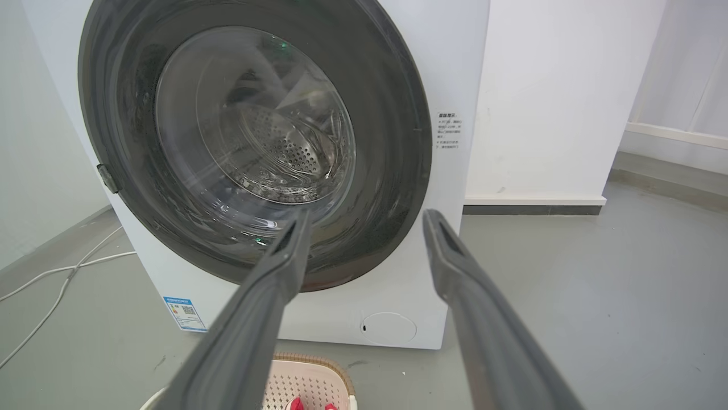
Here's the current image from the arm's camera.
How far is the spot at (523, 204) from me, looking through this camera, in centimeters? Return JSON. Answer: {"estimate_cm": 101.9}
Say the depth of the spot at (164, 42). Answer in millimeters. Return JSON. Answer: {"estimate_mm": 346}
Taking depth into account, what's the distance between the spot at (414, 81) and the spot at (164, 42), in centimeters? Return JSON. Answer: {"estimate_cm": 31.6}
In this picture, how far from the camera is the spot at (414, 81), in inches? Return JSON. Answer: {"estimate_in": 11.6}
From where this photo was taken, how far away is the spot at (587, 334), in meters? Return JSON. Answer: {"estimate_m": 0.608}
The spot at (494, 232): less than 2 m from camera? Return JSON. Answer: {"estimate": true}
